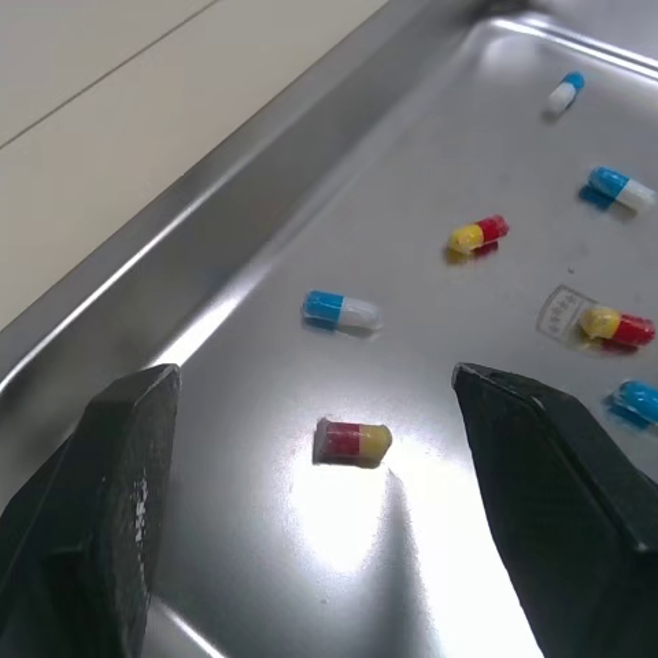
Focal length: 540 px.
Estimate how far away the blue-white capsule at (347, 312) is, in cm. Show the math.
Actual size ≈ 2.1 cm
Edge pixels: (305, 302), (379, 320)
Size in the image = √((379 − 305)² + (320 − 302)²) = 76 px
Depth = focal length × actual size / size in the image = 540 × 2.1 / 76 = 14.9 cm
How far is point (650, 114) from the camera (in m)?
0.199
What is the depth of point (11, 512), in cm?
6.5
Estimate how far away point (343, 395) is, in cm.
14.0
